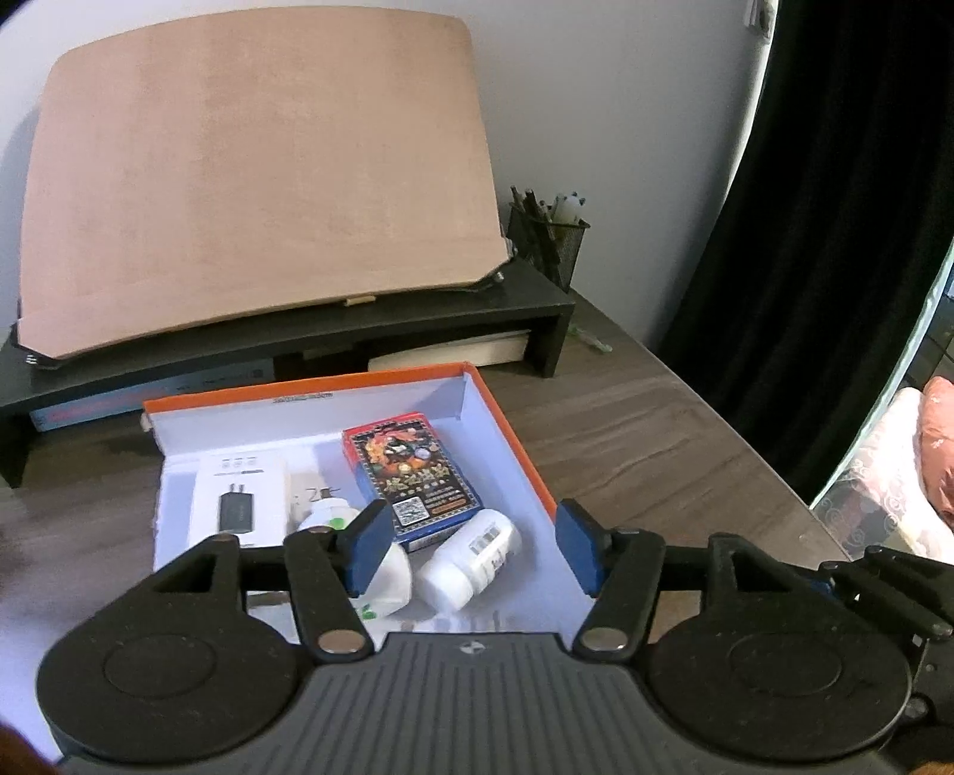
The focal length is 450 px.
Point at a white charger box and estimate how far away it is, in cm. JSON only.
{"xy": [241, 498], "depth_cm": 21.6}
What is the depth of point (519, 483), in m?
0.251
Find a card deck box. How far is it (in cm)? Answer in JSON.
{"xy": [411, 471], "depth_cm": 26.1}
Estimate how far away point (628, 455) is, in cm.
33.4
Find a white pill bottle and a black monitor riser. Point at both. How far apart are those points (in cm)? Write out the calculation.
White pill bottle: at (470, 558), depth ≈ 21.1 cm
Black monitor riser: at (357, 331), depth ≈ 27.5 cm
Difference across the image ≈ 14.3 cm
Depth difference = 27.5 − 21.1 = 6.4 cm
Distance = √(difference across the image² + depth difference²) = √(14.3² + 6.4²) = 15.7 cm
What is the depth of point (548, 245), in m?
0.475
